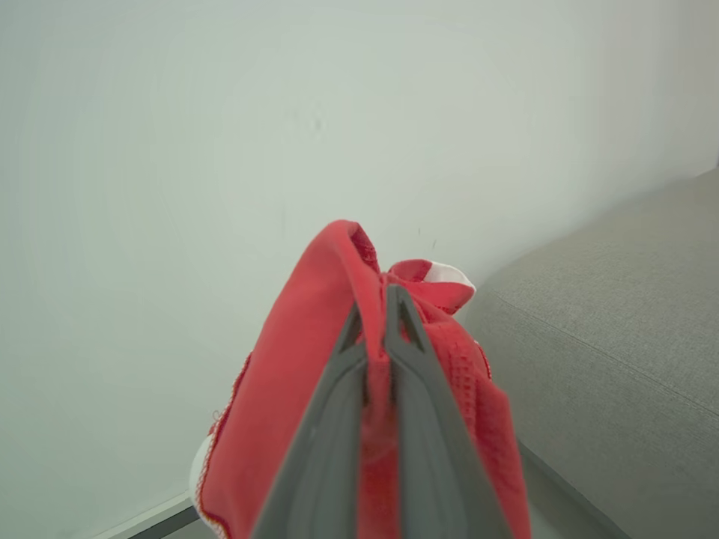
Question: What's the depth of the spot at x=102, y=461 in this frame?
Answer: 52.0cm or so.

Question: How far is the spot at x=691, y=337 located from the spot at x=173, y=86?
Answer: I'd say 66.9cm.

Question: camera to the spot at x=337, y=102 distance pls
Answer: Maybe 52.3cm.

